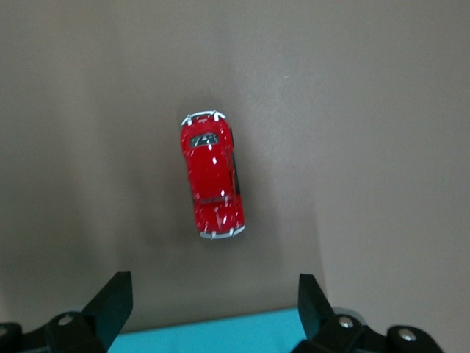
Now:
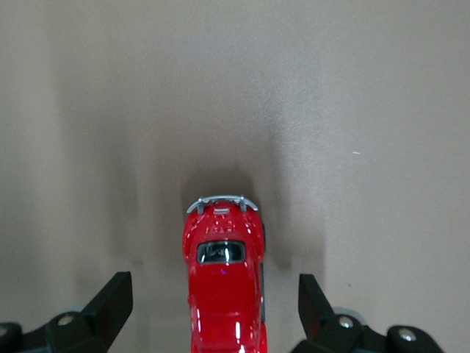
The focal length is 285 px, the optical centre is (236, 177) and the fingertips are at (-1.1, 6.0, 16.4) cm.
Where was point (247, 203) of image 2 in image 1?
[218, 114]
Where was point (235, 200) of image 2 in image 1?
[210, 113]
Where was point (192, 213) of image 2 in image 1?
[185, 124]
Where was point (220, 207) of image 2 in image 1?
[201, 118]
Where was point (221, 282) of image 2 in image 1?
[207, 156]
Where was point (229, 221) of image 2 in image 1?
[208, 124]
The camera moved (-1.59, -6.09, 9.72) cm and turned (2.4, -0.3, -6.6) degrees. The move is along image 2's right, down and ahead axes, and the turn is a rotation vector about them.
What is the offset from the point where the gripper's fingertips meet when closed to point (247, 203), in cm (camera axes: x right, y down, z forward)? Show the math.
In image 1: (218, 114)
Lens distortion: small
Without the rotation = (218, 114) rotated by (-2.4, 0.3, 6.6) degrees = (226, 125)
Shift in y = 125 - 203 = -78 px
Pixels from centre = 125 - 177 = -52 px
Depth = (focal length · move down - pixels from centre · move ahead) / shift = (285 · (-6.09) - (-52) · 9.72) / (-78) = (-1735.65 - (-505.44)) / (-78) = -1230.21 / (-78) = 15.8 cm
Right of the camera = (x - centre x) · depth / focal length = (247 - 236) · 15.8 / 285 = 0.6 cm
Down from the camera = (y - centre y) · depth / focal length = (203 - 177) · 15.8 / 285 = 1.4 cm
Offset = (right, down, depth) - fingertips = (0.6, 1.4, 15.8) - (-1.1, 6.0, 16.4) = (1.7, -4.6, -0.6) cm
Between the fingers? no
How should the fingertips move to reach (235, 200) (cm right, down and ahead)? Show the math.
In image 1: (210, 113)
Lens distortion: small
Without the rotation = (210, 113) rotated by (-2.4, 0.3, 6.6) degrees = (218, 123)
Shift in y = 123 - 200 = -77 px
Pixels from centre = 123 - 177 = -54 px
Depth = (focal length · move down - pixels from centre · move ahead) / shift = (285 · (-6.09) - (-54) · 9.72) / (-77) = (-1735.65 - (-524.88)) / (-77) = -1210.77 / (-77) = 15.7 cm
Right of the camera = (x - centre x) · depth / focal length = (235 - 236) · 15.7 / 285 = -0.1 cm
Down from the camera = (y - centre y) · depth / focal length = (200 - 177) · 15.7 / 285 = 1.3 cm
Offset = (right, down, depth) - fingertips = (-0.1, 1.3, 15.7) - (-1.1, 6.0, 16.4) = (1.0, -4.7, -0.7) cm
Between the fingers? no
